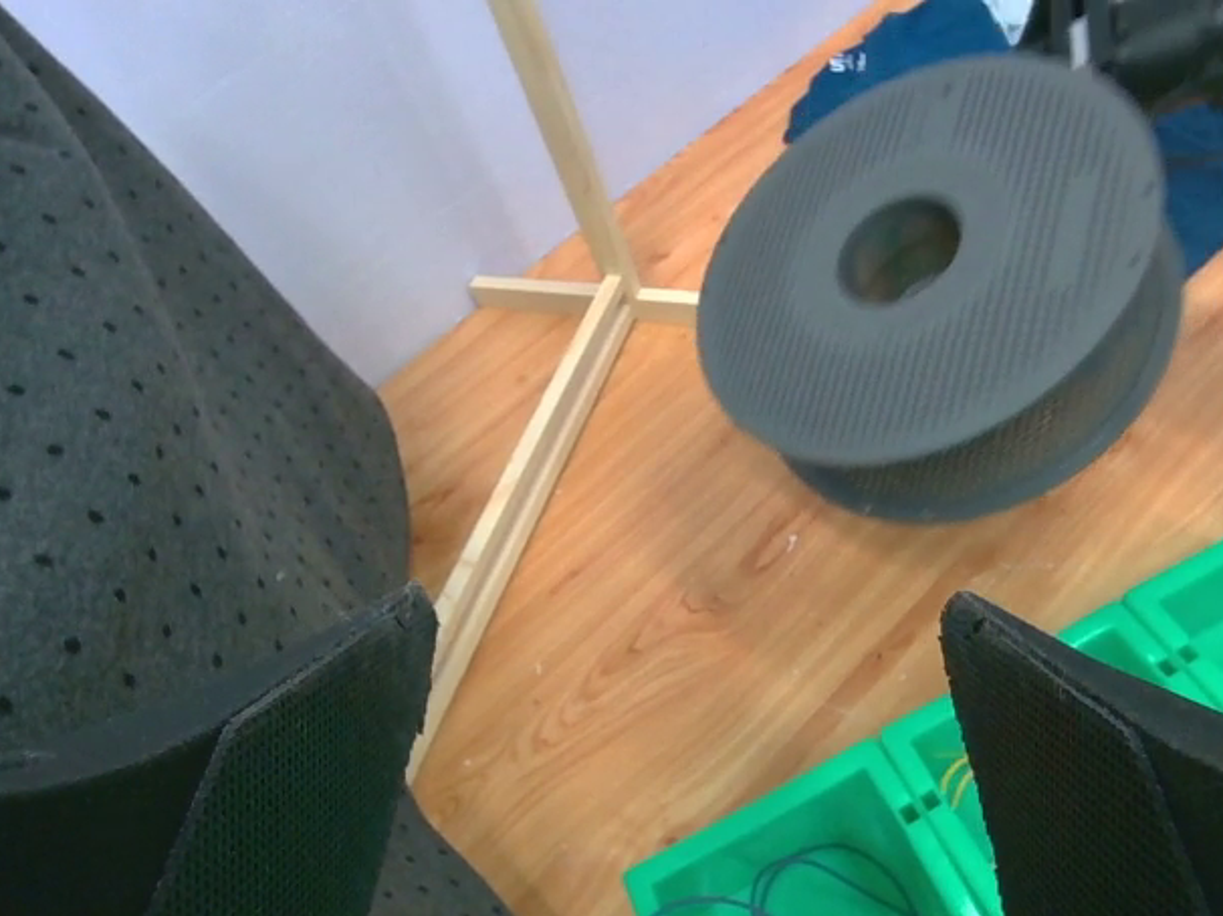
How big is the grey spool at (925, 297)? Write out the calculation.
Actual span ≈ 19.4 cm
Endpoints: (698, 351), (1174, 239)
Apparent span = √((1174 − 698)² + (351 − 239)²) = 489 px
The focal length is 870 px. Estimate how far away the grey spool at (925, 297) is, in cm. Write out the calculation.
Distance from the camera = focal length × actual span / apparent span = 870 × 19.4 / 489 = 34.5 cm
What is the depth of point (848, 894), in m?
0.400
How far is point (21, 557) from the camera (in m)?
0.208
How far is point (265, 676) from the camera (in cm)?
10.1
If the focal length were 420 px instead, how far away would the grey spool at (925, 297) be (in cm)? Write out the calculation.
Distance from the camera = focal length × actual span / apparent span = 420 × 19.4 / 489 = 16.7 cm
